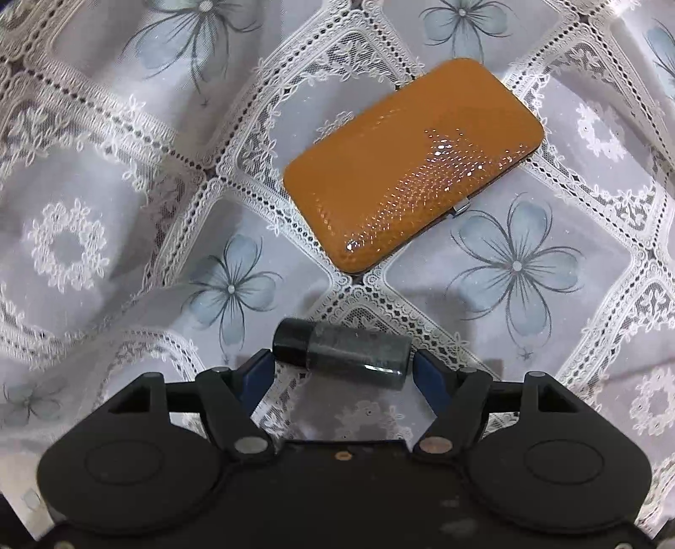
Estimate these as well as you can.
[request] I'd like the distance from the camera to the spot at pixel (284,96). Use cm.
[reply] 14.9 cm.
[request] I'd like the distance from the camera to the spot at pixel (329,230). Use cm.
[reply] 17.2 cm.
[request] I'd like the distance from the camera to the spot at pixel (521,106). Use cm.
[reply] 14.6 cm.
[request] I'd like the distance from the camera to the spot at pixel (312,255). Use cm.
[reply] 18.9 cm.
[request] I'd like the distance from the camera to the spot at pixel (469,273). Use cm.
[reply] 16.1 cm.
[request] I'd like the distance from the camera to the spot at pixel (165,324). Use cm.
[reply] 20.0 cm.
